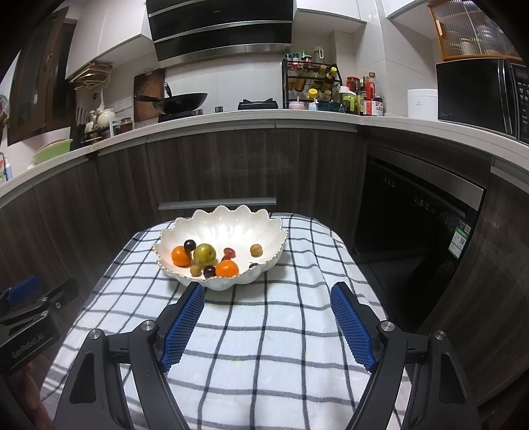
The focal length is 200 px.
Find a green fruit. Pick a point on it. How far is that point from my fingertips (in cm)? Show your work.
Where the fingertips would meet: pixel (269, 284), depth ≈ 12.9 cm
Green fruit: pixel (204, 254), depth ≈ 39.7 cm
Forward = object depth - fingertip depth = 39.7 - 12.9 = 26.8 cm
Right of the fingertips ≈ -13.0 cm
Down from the fingertips ≈ 1.7 cm
Distance = √(forward² + right² + down²) = √(26.8² + (-13.0)² + 1.7²) = 29.8 cm
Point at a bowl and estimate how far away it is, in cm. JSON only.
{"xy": [237, 229], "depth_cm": 52.6}
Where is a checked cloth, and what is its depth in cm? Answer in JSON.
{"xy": [267, 359], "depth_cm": 23.8}
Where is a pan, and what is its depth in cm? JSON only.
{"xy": [171, 105], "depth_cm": 84.0}
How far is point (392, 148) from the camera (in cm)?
57.3
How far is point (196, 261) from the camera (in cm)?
40.2
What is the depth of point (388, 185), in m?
0.63
